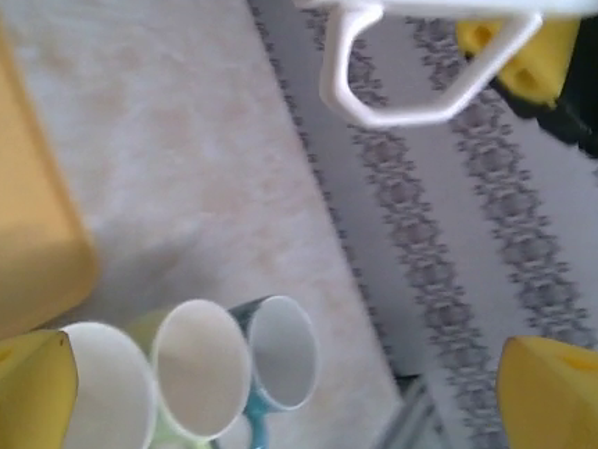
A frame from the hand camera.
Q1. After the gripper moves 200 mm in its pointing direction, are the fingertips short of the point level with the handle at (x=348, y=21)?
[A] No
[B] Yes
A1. [A] No

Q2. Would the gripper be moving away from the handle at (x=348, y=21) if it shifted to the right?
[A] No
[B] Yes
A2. [A] No

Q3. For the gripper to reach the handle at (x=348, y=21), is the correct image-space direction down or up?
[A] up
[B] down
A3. [A] up

